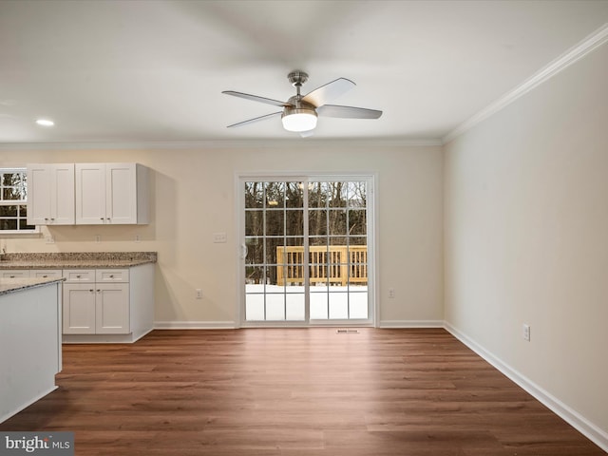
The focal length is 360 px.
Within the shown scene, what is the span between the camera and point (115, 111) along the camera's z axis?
3471 mm

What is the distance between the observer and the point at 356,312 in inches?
190

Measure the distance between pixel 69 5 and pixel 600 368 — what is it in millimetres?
3535

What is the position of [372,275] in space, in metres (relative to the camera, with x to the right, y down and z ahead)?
(0.90, 0.63, 4.75)

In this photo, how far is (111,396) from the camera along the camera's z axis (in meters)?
2.78

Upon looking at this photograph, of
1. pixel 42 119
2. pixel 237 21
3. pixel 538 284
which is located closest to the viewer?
pixel 237 21

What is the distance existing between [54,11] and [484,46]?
96.3 inches

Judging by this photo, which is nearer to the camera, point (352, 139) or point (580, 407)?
point (580, 407)

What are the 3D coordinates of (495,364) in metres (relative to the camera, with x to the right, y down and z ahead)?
(1.76, 1.25, 3.33)

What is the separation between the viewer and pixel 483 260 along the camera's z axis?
361 cm

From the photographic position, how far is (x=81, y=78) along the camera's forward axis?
107 inches

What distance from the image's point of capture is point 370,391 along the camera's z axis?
110 inches

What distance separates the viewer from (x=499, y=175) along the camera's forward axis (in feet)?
10.7

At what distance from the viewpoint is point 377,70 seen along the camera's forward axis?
8.60 ft

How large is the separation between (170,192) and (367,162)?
2.58 meters

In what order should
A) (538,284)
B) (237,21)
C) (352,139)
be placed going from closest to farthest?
(237,21) < (538,284) < (352,139)

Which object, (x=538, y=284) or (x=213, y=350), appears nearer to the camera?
(x=538, y=284)

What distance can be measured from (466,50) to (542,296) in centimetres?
183

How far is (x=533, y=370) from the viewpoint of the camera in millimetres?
2783

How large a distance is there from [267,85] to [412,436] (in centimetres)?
268

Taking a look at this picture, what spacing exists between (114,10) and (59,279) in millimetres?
2084

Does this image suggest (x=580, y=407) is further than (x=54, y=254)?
No

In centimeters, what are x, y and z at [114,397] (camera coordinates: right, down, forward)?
(-145, 129, 276)
